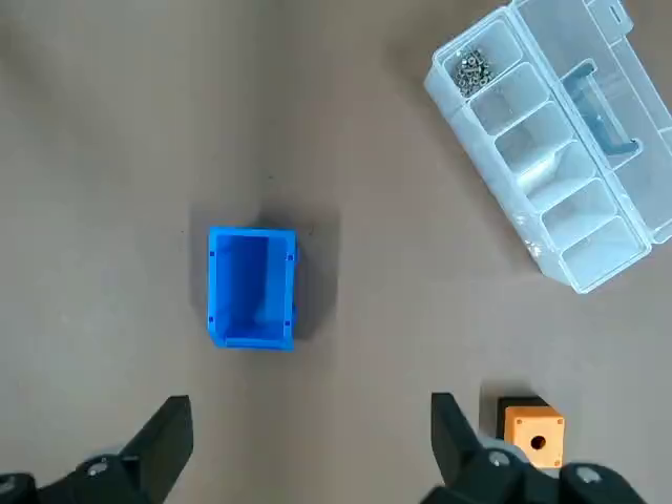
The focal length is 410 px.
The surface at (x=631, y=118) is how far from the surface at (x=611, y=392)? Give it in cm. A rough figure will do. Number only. 41
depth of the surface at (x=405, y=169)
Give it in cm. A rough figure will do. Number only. 59
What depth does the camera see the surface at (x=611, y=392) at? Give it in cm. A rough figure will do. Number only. 62
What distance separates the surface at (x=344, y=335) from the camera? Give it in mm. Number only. 620
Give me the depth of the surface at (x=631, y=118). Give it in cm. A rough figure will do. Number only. 53
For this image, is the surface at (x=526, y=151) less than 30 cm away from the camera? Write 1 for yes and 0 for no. 0
